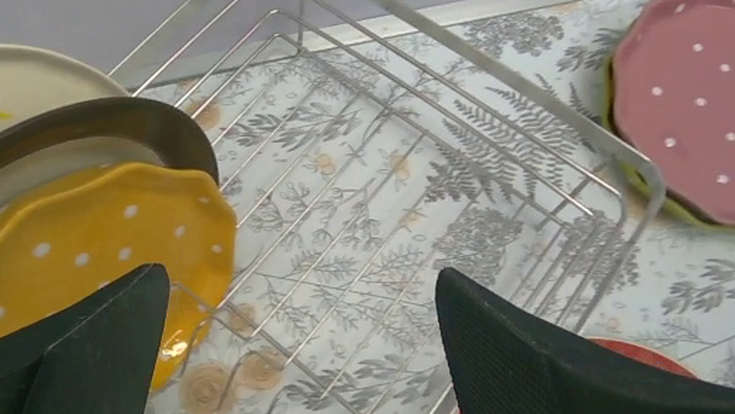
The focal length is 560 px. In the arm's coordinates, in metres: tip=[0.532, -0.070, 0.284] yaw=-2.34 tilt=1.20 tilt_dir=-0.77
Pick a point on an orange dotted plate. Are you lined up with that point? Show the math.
Orange dotted plate: at (91, 225)
Spot straight below the gripper: (297, 352)
Error right in the picture: about -0.102 m
Error up in the picture: about 0.048 m
Picture right, in the arm's axes = (cos(yaw), sin(yaw)) = (cos(-2.34), sin(-2.34)) = (-0.696, -0.718)
Picture up, in the arm's axes = (-sin(yaw), cos(yaw)) = (0.718, -0.696)
Move = error right * picture right + error up * picture up = -0.102 * (-0.696, -0.718) + 0.048 * (0.718, -0.696) = (0.105, 0.040) m
Target = tip + move = (0.532, -0.070) + (0.105, 0.040) = (0.637, -0.030) m
Length of the move = sqrt(0.105^2 + 0.040^2) = 0.112 m
Lined up (within 0.02 m)? 0.112 >= 0.02, so no
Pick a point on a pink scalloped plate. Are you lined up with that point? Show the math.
Pink scalloped plate: at (691, 61)
Spot straight below the gripper: (297, 352)
Error right in the picture: about 0.297 m
Error up in the picture: about 0.214 m
Picture right, in the arm's axes = (cos(yaw), sin(yaw)) = (cos(-2.34), sin(-2.34)) = (-0.696, -0.718)
Picture up, in the arm's axes = (-sin(yaw), cos(yaw)) = (0.718, -0.696)
Move = error right * picture right + error up * picture up = 0.297 * (-0.696, -0.718) + 0.214 * (0.718, -0.696) = (-0.053, -0.362) m
Target = tip + move = (0.532, -0.070) + (-0.053, -0.362) = (0.479, -0.432) m
Length of the move = sqrt((-0.053)^2 + (-0.362)^2) = 0.366 m
Lined up (within 0.02 m)? 0.366 >= 0.02, so no
